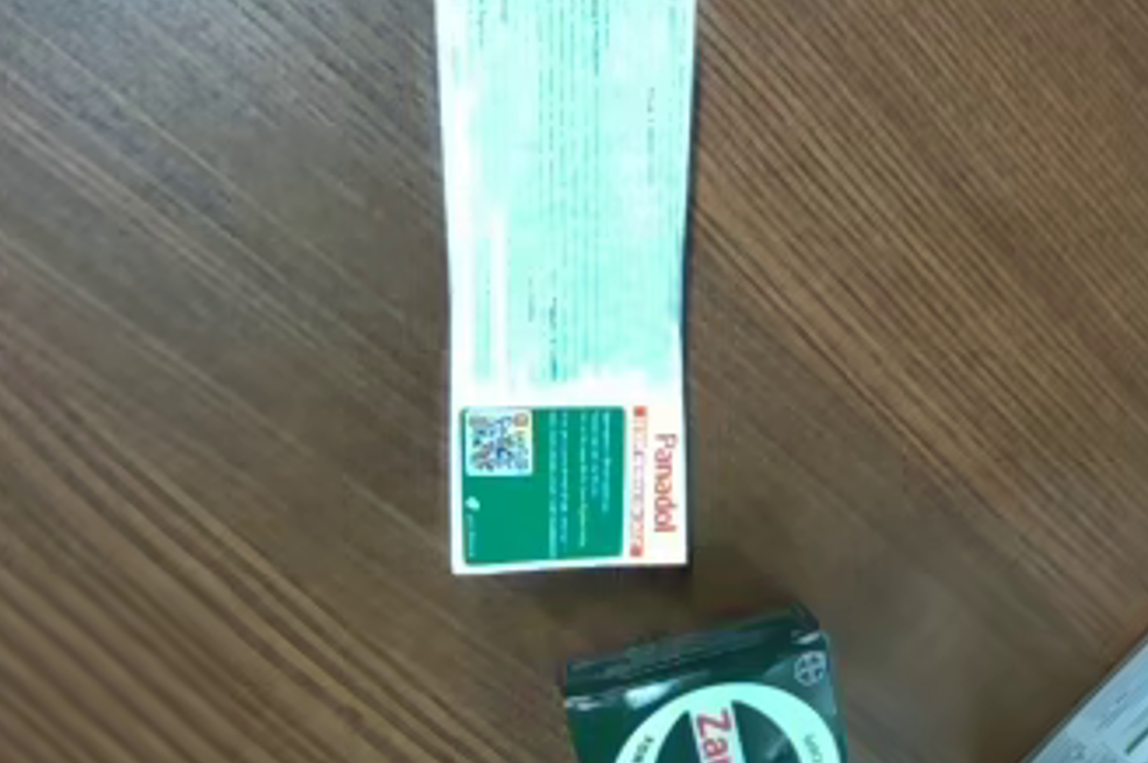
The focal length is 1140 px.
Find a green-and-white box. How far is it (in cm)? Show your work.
Location: (565, 43)
Endpoints: (449, 269), (680, 269)
Span in the image = 680 - 449 = 231 px
Actual span ≈ 4.6 cm
Distance = focal length * actual span / span in the image = 1140 * 4.6 / 231 = 22.7 cm
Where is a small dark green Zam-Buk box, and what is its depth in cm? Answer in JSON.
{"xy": [705, 722], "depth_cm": 25.8}
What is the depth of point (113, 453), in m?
0.249
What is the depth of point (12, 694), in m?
0.257
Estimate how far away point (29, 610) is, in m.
0.254
